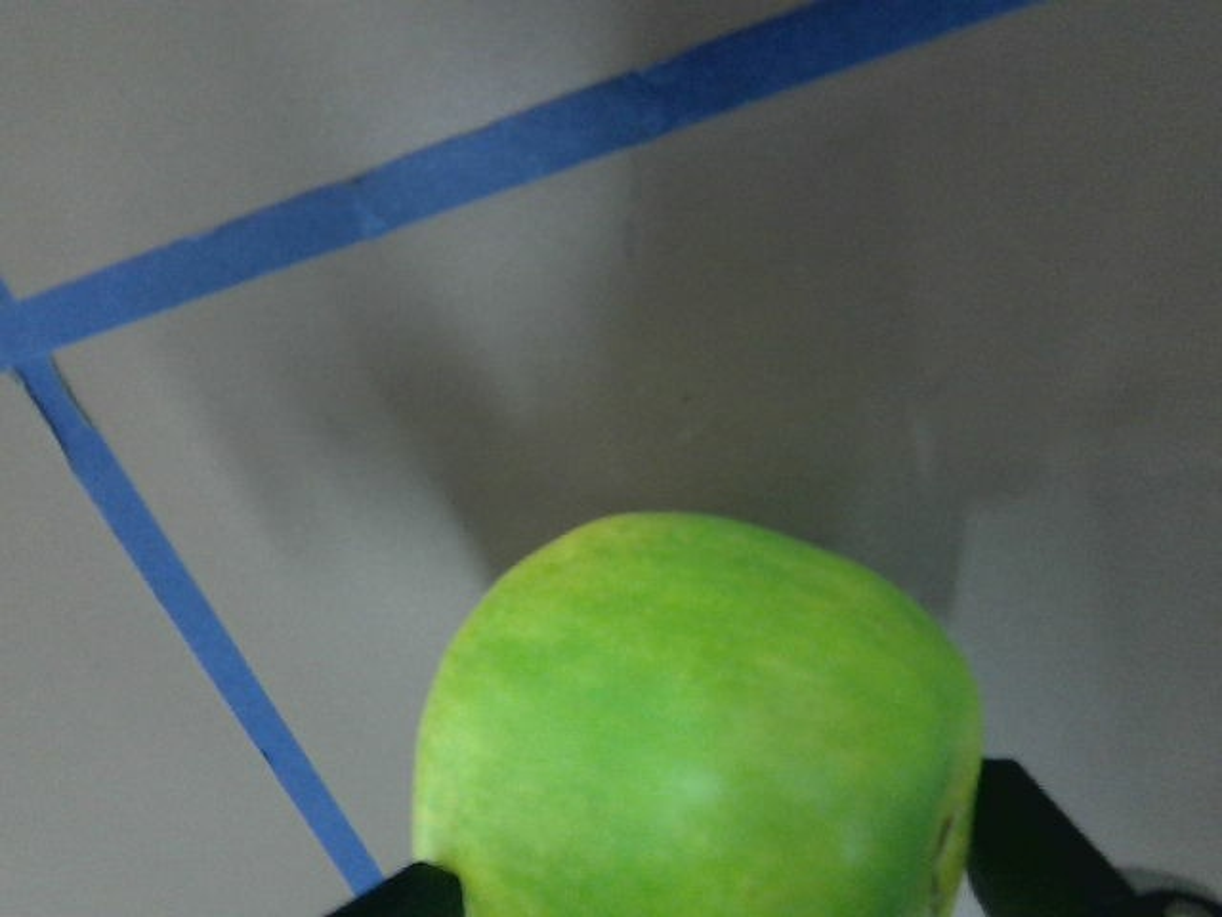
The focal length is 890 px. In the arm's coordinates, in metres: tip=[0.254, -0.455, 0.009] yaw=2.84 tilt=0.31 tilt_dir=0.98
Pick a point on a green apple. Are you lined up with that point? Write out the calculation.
Green apple: at (694, 717)
Going straight down, the gripper lands at: (687, 707)
Error right in the image ≈ 0.002 m
Error up in the image ≈ 0.038 m
Image right, in the arm's axes = (cos(yaw), sin(yaw)) = (cos(2.84), sin(2.84)) = (-0.955, 0.297)
Image up, in the arm's axes = (-sin(yaw), cos(yaw)) = (-0.297, -0.955)
Move = error right × image right + error up × image up = 0.002 × (-0.955, 0.297) + 0.038 × (-0.297, -0.955) = (-0.013, -0.036) m
New position = tip + move = (0.254, -0.455) + (-0.013, -0.036) = (0.241, -0.491) m
Distance to move = √((-0.013)² + (-0.036)²) = 0.038 m
Lined up (within 0.02 m)? 0.038 ≥ 0.02, so no
